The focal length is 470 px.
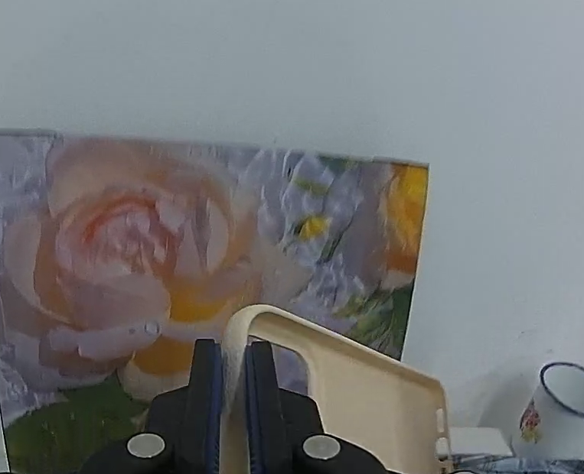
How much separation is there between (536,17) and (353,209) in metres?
0.266

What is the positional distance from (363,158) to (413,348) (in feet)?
0.727

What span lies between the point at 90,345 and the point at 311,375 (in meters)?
0.183

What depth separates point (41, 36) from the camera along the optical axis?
0.240 meters

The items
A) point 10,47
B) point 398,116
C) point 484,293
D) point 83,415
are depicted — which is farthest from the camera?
point 484,293

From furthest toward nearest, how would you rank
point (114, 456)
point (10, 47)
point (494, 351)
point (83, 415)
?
point (494, 351)
point (83, 415)
point (10, 47)
point (114, 456)

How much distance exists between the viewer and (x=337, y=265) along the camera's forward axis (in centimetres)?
32.2

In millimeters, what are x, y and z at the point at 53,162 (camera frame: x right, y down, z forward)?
(-143, -45, 255)

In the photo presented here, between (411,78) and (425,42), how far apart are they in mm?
32

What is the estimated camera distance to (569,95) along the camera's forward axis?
408 millimetres

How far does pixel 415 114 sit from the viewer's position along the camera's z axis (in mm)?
352

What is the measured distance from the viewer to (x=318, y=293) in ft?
1.054

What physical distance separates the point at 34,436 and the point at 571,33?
591 mm

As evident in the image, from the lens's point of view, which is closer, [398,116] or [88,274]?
[88,274]

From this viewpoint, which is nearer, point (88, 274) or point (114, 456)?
point (114, 456)

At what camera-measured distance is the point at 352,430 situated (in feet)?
0.527

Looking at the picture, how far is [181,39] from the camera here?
0.273m

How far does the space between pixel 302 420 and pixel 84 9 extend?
267mm

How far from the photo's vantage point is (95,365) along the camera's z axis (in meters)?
0.282

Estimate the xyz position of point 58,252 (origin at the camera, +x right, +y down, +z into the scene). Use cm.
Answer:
(-14.3, 1.0, 26.4)

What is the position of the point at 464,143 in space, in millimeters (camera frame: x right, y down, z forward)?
(150, -79, 379)

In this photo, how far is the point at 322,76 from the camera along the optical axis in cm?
31.5
